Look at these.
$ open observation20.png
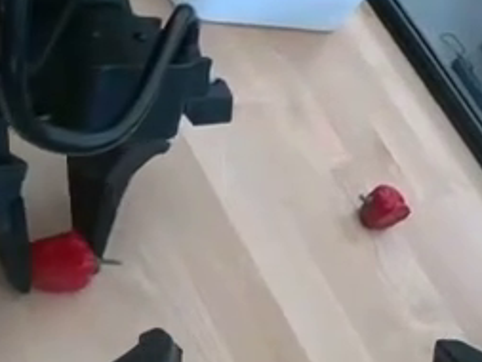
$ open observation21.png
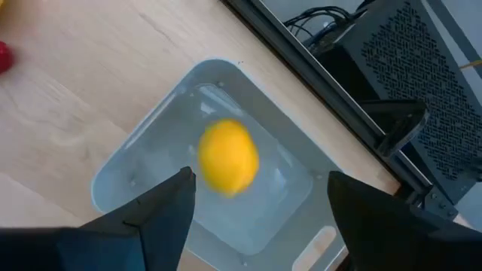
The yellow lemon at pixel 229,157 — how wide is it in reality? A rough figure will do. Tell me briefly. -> The estimated width of the yellow lemon at pixel 229,157 is 51 millimeters.
